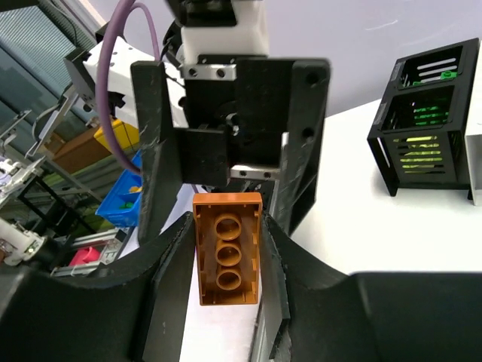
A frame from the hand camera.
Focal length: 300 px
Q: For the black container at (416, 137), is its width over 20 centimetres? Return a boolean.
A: false
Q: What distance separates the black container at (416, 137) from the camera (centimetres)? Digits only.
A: 37.1
